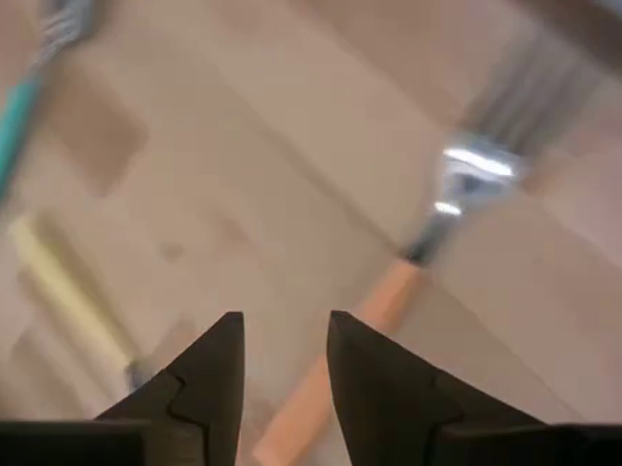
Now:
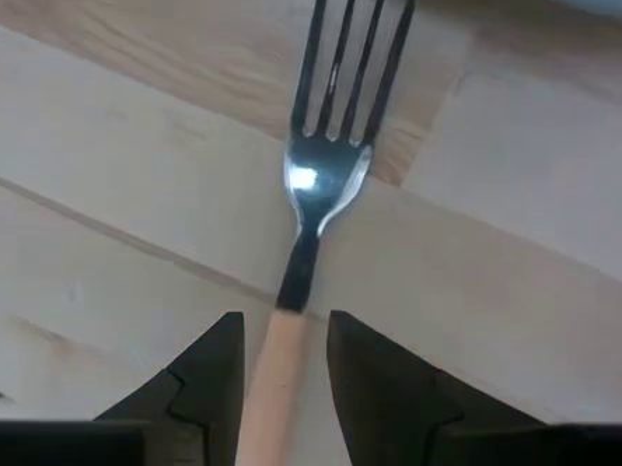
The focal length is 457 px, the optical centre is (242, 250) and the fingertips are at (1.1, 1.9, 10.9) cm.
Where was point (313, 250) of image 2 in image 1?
[446, 226]
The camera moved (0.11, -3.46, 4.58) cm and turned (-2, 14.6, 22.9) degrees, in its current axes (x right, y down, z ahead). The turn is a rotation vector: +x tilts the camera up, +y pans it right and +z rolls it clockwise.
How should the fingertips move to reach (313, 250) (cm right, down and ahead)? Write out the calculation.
Match in image 1: (446, 226)
Lens distortion: small
Corrected for the turn = (446, 226) rotated by (2, -14.6, -22.9) degrees = (295, 162)
Disparity in y = 162 - 250 = -88 px
Pixels from centre = 162 - 250 = -88 px
Depth = (focal length * move down - pixels from centre * move ahead) / disparity = (457 * (-3.46) - (-88) * 4.58) / (-88) = (-1581.22 - (-403.04)) / (-88) = -1178.18 / (-88) = 13.4 cm
Right of the camera = (x - centre x) * depth / focal length = (313 - 242) * 13.4 / 457 = 2.1 cm
Down from the camera = (y - centre y) * depth / focal length = (250 - 250) * 13.4 / 457 = 0.0 cm
Offset = (right, down, depth) - fingertips = (2.1, 0.0, 13.4) - (1.1, 1.9, 10.9) = (1.0, -1.9, 2.5) cm
Is that point where the fingertips would close? no
